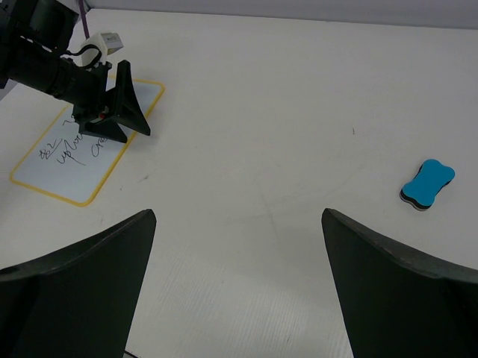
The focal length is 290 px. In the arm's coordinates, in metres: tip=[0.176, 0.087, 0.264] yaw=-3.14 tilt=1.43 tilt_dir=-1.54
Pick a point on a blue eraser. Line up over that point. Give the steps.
Blue eraser: pixel (434, 175)
Where the gripper would land: (275, 300)
Gap right in the picture ~ 0.223 m
Gap up in the picture ~ 0.146 m
Picture right, in the arm's axes = (cos(yaw), sin(yaw)) = (cos(-3.14), sin(-3.14)) = (-1.000, -0.002)
Picture up, in the arm's axes = (-sin(yaw), cos(yaw)) = (0.002, -1.000)
Move = gap right * picture right + gap up * picture up = 0.223 * (-1.000, -0.002) + 0.146 * (0.002, -1.000) = (-0.223, -0.146) m
Target = tip + move = (0.176, 0.087) + (-0.223, -0.146) = (-0.047, -0.059) m
Distance to move = sqrt((-0.223)**2 + (-0.146)**2) = 0.267 m
Lined up already (within 0.02 m)? 0.267 >= 0.02, so no
